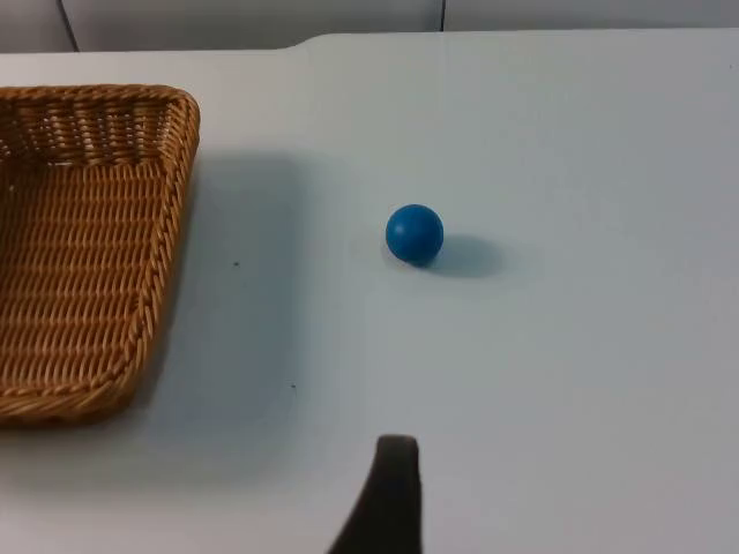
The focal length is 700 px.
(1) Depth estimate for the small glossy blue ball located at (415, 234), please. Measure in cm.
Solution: Approximately 49.7 centimeters.
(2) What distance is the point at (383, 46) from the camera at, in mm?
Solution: Approximately 728 millimeters.
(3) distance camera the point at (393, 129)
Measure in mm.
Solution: Approximately 636 millimeters.
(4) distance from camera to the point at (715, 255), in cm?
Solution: Approximately 52.9 centimeters.
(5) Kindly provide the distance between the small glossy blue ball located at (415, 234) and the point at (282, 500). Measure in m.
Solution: Approximately 0.202 meters.
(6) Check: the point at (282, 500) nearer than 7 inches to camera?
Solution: No.
